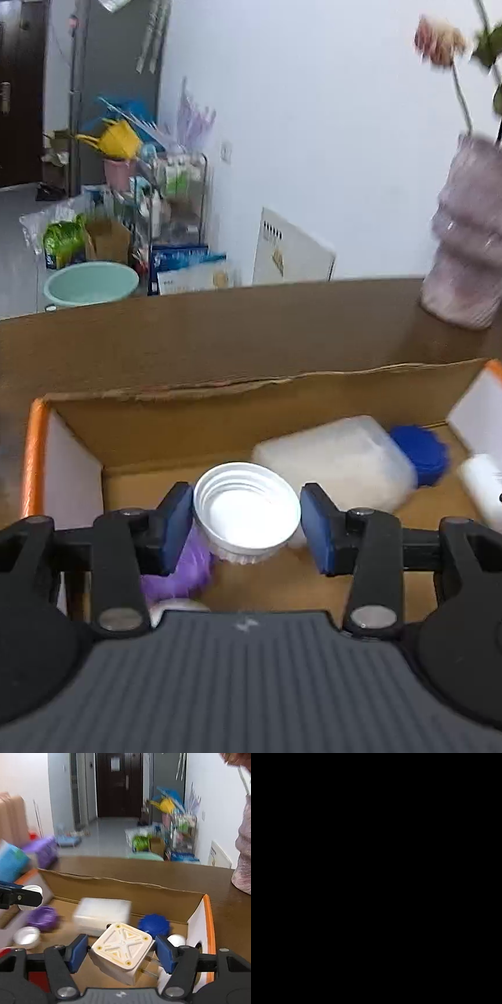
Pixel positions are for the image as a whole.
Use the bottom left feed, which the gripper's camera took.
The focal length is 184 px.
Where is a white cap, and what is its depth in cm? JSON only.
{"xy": [26, 936], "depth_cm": 27.1}
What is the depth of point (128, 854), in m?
2.59
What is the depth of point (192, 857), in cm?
177.4
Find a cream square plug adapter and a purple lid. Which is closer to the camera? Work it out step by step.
Cream square plug adapter: pixel (122, 949), depth: about 12.2 cm
Purple lid: pixel (43, 917), depth: about 30.1 cm
Depths: 12.2 < 30.1
Answer: cream square plug adapter
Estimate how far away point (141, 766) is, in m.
3.67
